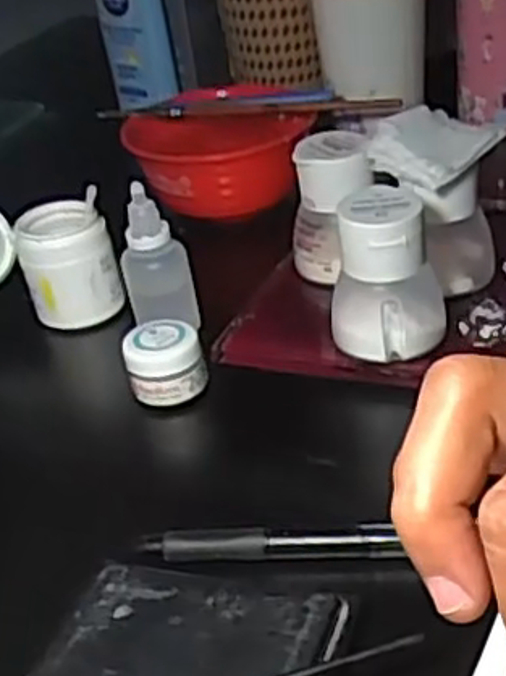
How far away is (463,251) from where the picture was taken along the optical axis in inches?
19.50

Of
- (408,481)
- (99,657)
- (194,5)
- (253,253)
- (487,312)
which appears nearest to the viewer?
(408,481)

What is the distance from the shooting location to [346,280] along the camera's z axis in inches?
16.95

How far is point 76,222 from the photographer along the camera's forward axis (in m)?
0.509

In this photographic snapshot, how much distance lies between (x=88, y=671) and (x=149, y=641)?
20mm

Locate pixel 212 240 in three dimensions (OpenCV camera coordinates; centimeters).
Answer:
(-2.2, -5.5, 58.8)

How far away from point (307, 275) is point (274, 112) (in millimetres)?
138

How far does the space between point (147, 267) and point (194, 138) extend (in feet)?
0.522

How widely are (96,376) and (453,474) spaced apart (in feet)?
1.168

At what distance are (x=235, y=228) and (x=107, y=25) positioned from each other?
0.238 m

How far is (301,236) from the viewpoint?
498 millimetres

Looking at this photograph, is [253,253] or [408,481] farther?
[253,253]

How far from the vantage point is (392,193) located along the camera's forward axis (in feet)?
1.423

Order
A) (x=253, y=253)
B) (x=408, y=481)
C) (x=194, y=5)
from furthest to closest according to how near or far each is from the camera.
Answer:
(x=194, y=5) → (x=253, y=253) → (x=408, y=481)

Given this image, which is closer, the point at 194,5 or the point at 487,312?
the point at 487,312

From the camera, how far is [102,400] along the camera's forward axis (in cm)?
54.0

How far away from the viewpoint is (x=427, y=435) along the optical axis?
0.658 ft

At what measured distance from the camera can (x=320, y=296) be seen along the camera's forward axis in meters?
0.498

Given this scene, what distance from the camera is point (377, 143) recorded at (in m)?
0.460

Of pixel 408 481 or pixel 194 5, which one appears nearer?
pixel 408 481

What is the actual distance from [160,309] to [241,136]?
17.1 cm

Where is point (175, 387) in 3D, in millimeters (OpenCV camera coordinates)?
(-33, 22, 439)

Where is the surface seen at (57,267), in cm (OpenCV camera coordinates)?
(-9.2, -3.2, 49.8)
